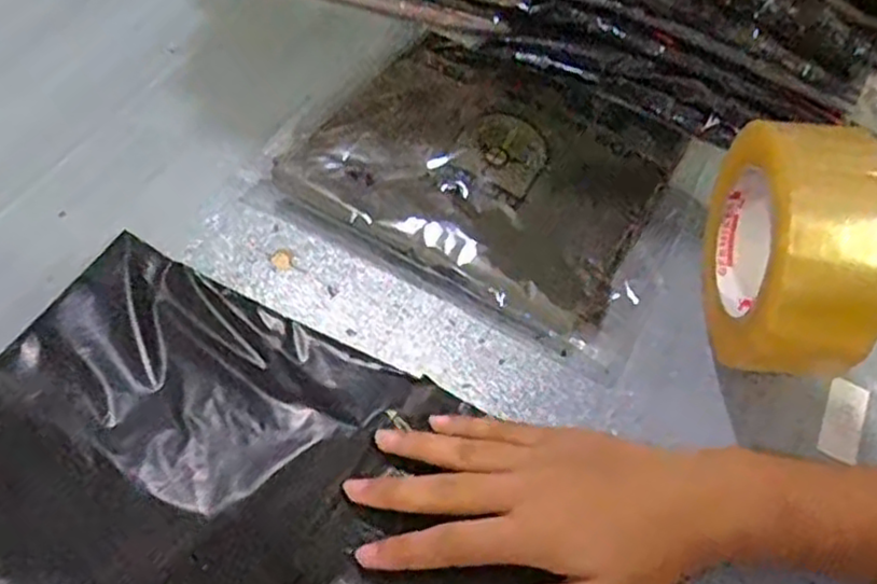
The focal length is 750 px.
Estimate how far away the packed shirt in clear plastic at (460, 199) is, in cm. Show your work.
Opposite edges: (306, 113), (637, 273)
Actual size ≈ 23.7 cm
Apparent size = sqrt((637 - 306)^2 + (273 - 113)^2) = 368 px
Depth = focal length * actual size / apparent size = 750 * 23.7 / 368 = 48.3 cm
